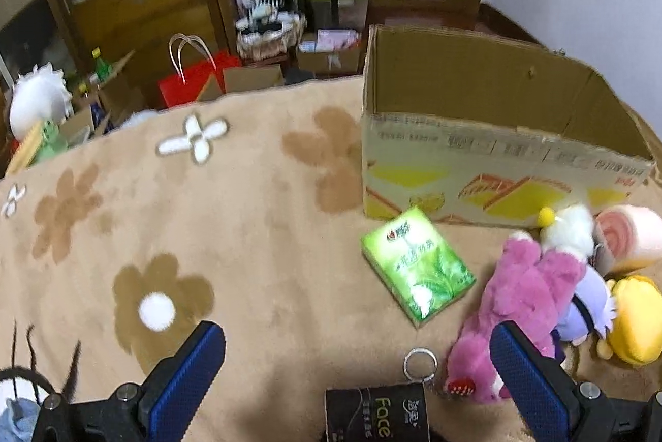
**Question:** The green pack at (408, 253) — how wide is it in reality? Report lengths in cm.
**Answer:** To grasp the green pack at (408, 253), the gripper must open about 5.3 cm.

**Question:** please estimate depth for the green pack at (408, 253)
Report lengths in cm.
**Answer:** The green pack at (408, 253) has a depth from the camera of 22.0 cm.

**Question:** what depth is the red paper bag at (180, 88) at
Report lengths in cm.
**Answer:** The z-distance from the camera to the red paper bag at (180, 88) is 65.7 cm.

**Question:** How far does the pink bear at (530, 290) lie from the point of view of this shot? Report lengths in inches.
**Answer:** The pink bear at (530, 290) lies at roughly 5.9 in from the camera.

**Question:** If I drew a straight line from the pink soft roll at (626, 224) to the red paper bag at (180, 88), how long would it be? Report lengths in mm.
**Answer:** Straight-line distance, the pink soft roll at (626, 224) to the red paper bag at (180, 88): 905 mm.

